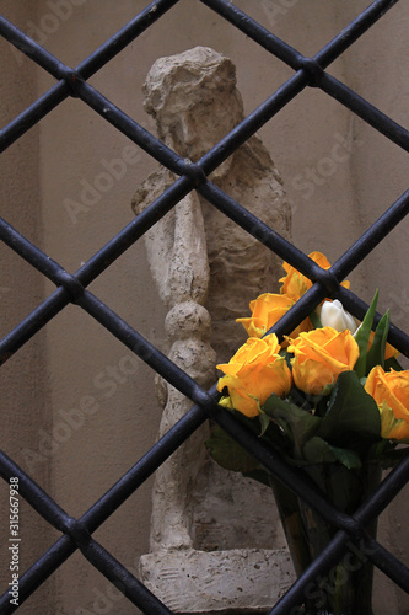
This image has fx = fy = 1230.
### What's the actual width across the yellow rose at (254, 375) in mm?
54

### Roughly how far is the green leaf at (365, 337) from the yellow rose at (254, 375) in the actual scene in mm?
87

